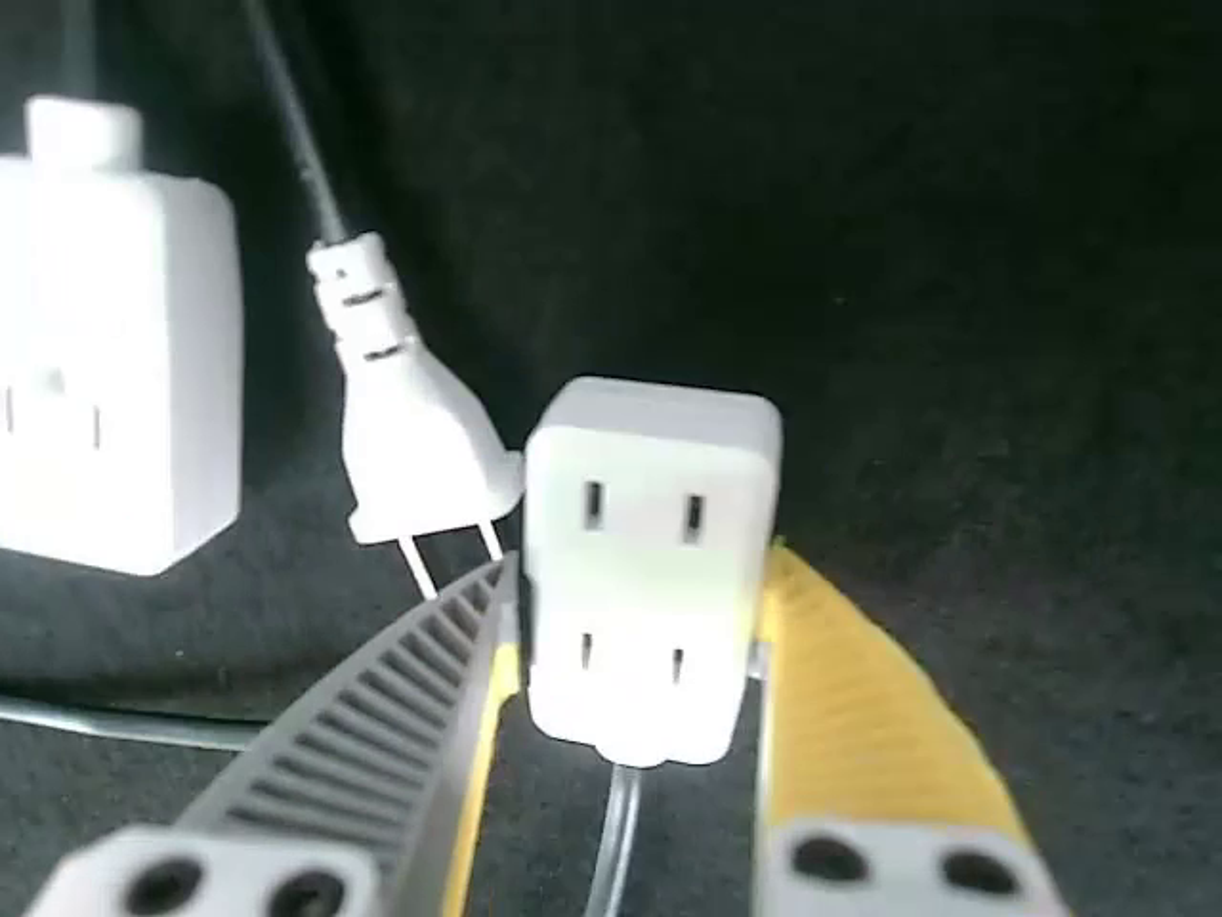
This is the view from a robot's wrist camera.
How far should the jaws open to grab the white outlet block? (Unit: millimetres)
33
Distance of the white outlet block from the lens? (Unit: millimetres)
117
